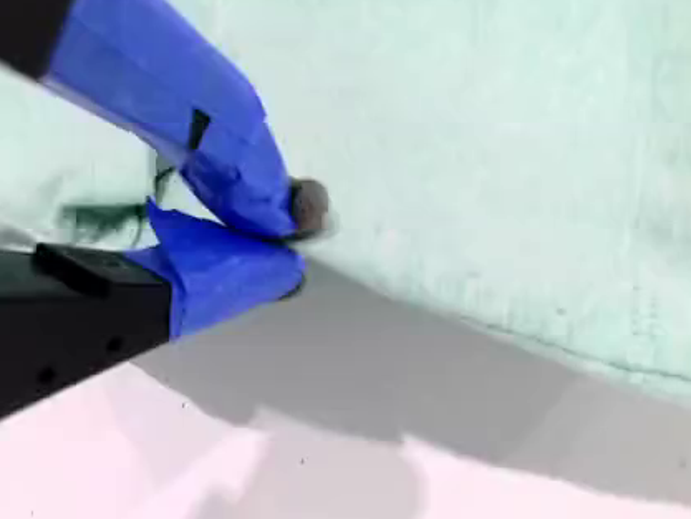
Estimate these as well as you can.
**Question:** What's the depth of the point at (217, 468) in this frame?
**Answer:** Estimated at 0.187 m.

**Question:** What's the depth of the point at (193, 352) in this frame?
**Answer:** Estimated at 0.200 m.

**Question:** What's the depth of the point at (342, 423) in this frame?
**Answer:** Estimated at 0.175 m.

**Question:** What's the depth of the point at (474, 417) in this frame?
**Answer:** Estimated at 0.161 m.

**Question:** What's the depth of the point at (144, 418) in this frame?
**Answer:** Estimated at 0.202 m.

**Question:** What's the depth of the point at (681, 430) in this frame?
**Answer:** Estimated at 0.143 m.

